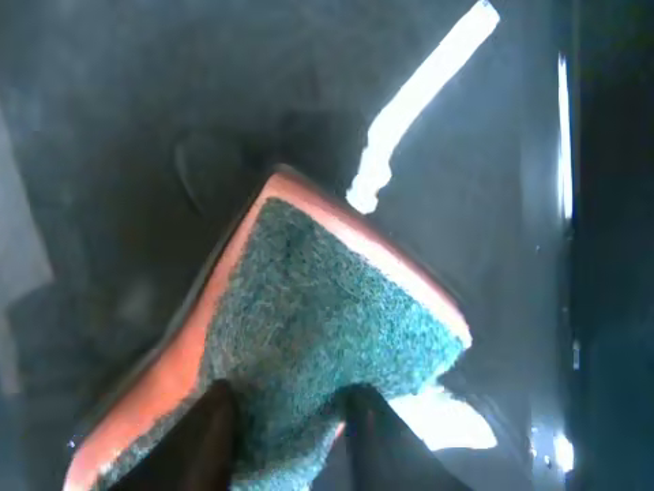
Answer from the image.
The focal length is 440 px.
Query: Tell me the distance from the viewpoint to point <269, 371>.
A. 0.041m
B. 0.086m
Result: B
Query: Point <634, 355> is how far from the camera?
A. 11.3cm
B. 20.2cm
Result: A
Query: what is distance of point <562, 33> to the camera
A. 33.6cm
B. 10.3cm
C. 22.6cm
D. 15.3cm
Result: B
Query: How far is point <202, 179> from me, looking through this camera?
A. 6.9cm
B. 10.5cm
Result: B
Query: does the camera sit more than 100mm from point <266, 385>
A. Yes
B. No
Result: B
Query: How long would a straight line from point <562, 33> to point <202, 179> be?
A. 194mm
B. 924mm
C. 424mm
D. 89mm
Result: D
